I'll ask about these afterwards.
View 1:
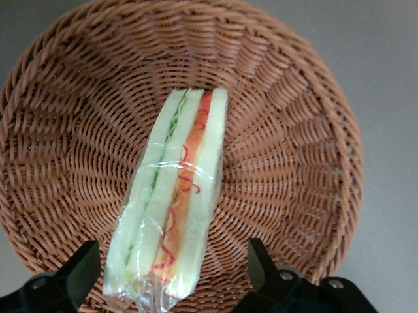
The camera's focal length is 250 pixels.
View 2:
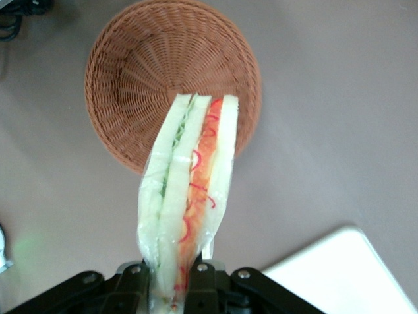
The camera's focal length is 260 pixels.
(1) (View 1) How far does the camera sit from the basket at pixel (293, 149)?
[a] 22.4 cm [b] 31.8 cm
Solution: a
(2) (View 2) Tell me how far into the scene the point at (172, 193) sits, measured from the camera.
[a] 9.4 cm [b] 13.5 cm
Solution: b
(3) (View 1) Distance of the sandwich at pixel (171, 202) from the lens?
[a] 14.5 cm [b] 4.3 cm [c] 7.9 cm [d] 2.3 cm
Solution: a
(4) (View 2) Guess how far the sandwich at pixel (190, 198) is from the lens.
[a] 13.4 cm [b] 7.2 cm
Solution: a
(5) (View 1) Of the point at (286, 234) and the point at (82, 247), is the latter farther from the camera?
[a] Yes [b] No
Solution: b
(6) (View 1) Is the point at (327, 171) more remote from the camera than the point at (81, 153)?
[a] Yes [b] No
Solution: b
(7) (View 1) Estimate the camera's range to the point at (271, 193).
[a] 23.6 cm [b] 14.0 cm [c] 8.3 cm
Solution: a
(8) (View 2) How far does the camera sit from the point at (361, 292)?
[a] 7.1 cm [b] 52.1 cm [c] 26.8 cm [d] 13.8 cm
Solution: b
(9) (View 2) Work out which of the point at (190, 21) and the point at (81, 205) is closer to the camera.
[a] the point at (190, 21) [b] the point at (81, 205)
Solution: a
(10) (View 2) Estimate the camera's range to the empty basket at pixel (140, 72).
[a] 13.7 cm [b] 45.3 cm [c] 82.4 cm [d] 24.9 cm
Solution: b
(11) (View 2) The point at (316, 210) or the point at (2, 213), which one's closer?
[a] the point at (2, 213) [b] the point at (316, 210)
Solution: b
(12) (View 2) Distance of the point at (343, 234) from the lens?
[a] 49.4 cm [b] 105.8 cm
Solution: a
